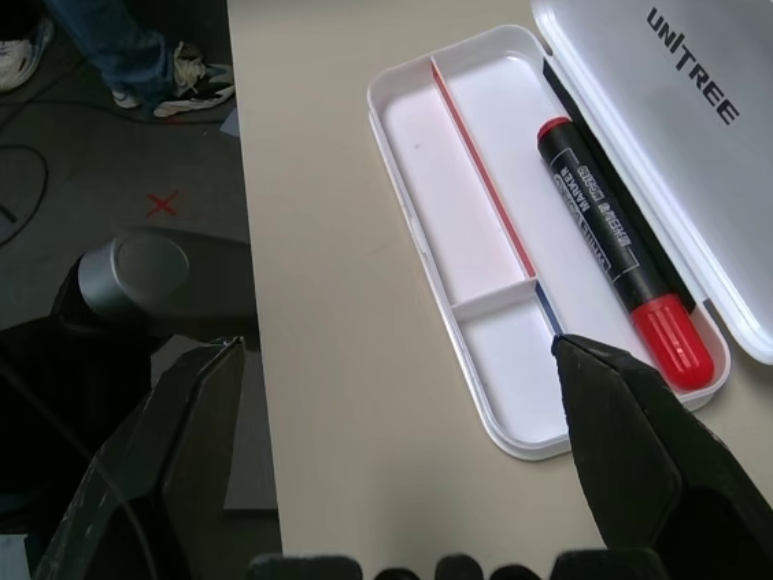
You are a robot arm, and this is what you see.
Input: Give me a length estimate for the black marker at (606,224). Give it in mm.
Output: close to 123 millimeters
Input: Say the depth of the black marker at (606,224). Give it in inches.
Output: That's 8.1 inches.
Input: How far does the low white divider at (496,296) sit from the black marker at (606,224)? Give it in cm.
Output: Estimated: 5.0 centimeters.
